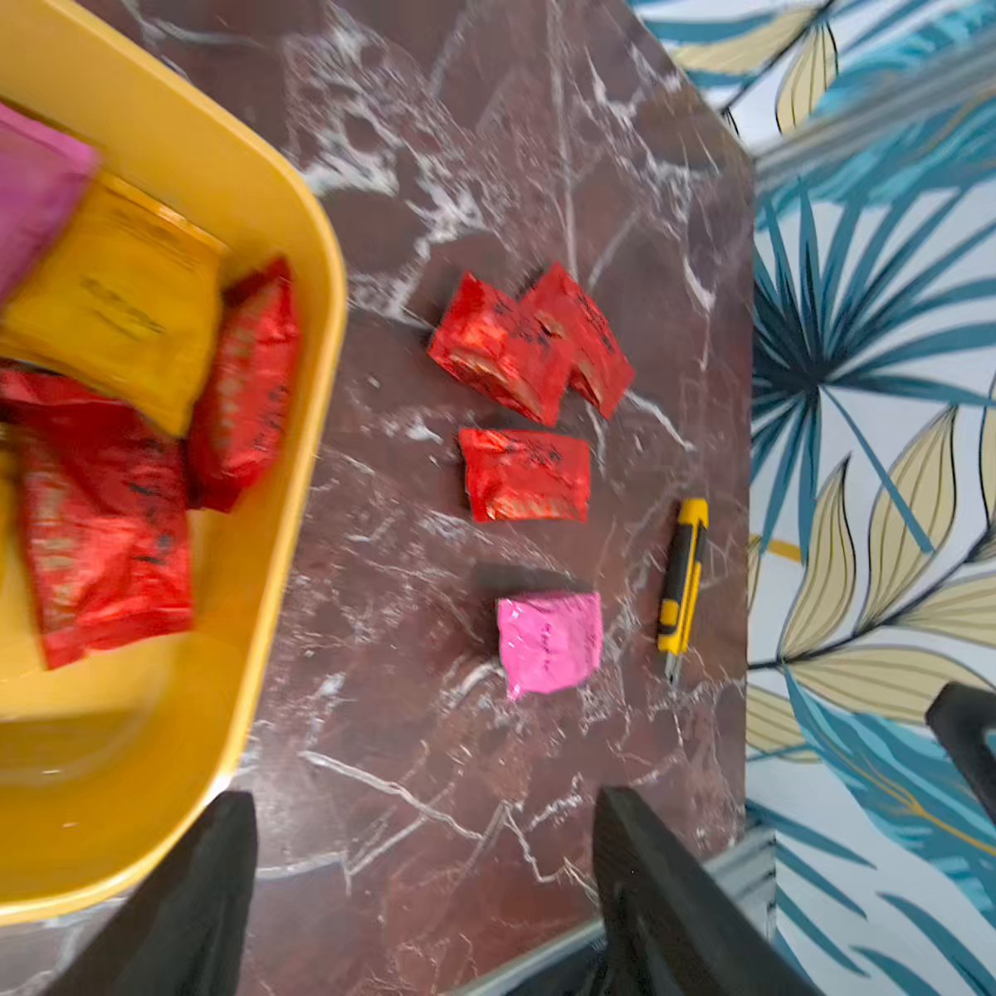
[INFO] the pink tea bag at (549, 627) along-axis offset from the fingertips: 207 millimetres
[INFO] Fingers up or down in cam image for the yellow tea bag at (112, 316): up
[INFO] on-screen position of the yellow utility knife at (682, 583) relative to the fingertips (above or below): above
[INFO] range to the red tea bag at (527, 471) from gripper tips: 271 millimetres
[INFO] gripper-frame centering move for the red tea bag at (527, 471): 66 millimetres right / 57 millimetres down
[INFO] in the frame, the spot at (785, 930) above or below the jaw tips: below
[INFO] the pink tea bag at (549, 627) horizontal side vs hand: right
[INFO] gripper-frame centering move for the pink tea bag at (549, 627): 78 millimetres right / 132 millimetres down
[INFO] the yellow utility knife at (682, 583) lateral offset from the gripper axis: 225 millimetres right
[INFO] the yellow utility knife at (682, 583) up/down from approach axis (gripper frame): 192 millimetres down
